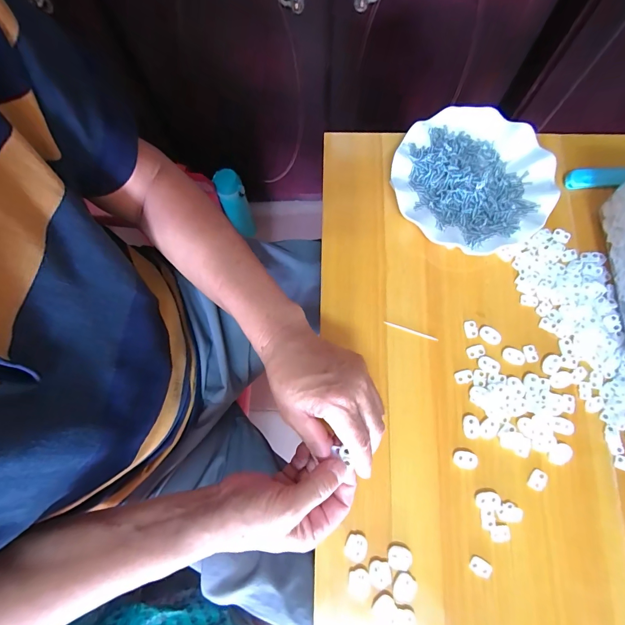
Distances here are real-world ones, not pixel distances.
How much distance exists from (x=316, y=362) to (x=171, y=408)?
0.191 metres

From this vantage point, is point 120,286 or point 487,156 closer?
point 120,286

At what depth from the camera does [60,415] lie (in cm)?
23.7

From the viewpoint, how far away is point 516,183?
0.414 meters

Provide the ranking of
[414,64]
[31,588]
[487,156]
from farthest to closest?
[414,64] → [487,156] → [31,588]

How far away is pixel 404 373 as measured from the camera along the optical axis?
0.365 metres

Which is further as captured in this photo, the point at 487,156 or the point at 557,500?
the point at 487,156

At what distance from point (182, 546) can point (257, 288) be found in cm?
22.3

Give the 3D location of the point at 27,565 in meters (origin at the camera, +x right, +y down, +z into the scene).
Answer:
(-0.230, 0.204, 0.253)

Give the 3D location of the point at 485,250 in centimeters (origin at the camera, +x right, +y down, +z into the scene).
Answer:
(19.0, -6.7, 37.6)

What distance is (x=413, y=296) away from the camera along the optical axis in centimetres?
38.7

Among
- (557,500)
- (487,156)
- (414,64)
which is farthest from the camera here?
(414,64)

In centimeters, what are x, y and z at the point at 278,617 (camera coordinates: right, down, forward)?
(-3.5, 31.5, 32.3)

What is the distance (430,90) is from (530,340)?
535 millimetres

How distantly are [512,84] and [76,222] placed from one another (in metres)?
0.728

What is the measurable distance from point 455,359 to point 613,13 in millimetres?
558

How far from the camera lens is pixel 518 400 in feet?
1.136

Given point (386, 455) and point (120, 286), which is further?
point (386, 455)

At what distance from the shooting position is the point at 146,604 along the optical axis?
49.7cm

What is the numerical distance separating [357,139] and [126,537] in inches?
19.28

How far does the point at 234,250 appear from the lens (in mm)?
337

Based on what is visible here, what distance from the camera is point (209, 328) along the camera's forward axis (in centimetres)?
45.5

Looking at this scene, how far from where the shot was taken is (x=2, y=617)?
23.3cm
